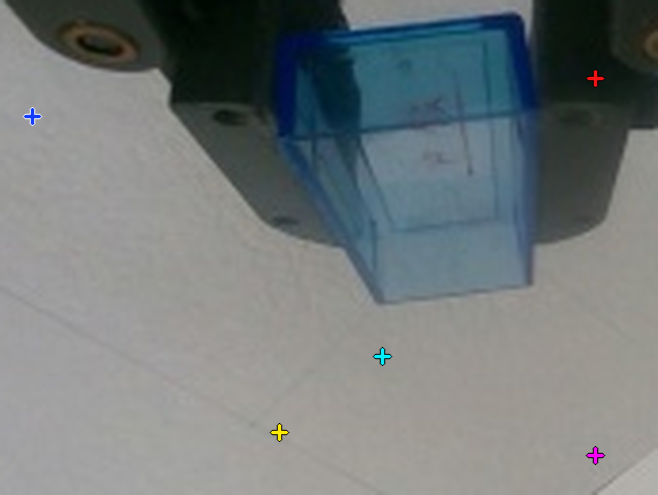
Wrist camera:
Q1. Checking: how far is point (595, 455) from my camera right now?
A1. 24.9 cm

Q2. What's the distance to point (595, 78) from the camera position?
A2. 7.3 cm

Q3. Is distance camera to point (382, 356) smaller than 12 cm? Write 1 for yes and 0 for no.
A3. 0

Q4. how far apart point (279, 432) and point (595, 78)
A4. 19.3 cm

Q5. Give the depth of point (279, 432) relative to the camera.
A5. 24.9 cm

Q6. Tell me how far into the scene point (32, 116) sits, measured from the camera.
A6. 19.9 cm

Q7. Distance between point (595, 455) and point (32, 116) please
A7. 18.0 cm

